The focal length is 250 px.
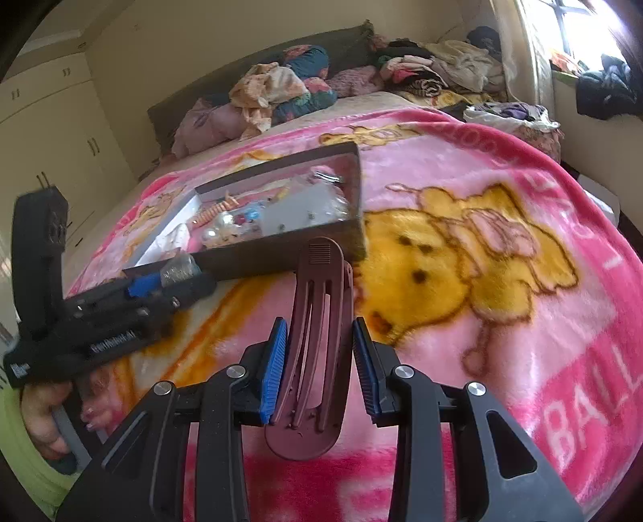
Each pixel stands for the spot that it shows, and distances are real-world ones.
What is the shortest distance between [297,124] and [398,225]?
882 millimetres

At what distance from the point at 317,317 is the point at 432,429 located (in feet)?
0.247

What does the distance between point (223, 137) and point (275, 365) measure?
140.5 cm

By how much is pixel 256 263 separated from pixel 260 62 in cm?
156.2

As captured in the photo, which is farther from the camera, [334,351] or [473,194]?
[473,194]

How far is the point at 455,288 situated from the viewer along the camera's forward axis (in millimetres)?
150

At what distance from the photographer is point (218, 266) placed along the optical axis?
21.1 centimetres

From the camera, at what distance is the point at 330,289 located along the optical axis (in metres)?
0.122

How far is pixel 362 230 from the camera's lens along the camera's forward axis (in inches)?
6.95

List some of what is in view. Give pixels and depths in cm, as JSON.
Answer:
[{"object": "pink cartoon blanket", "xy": [482, 241], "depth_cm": 17.2}, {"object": "long maroon hair clip", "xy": [317, 321], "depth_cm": 11.5}]

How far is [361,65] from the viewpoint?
138.6 cm

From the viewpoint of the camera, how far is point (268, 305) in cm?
18.9

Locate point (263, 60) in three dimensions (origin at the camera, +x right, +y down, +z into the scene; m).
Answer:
(-0.339, -1.241, 1.100)

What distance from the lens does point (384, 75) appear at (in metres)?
1.231

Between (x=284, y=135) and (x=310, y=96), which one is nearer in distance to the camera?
(x=284, y=135)

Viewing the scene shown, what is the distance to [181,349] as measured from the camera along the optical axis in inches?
7.12

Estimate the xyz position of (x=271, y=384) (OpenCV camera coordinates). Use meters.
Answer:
(-0.017, 0.043, 0.078)

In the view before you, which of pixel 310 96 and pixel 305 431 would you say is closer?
pixel 305 431
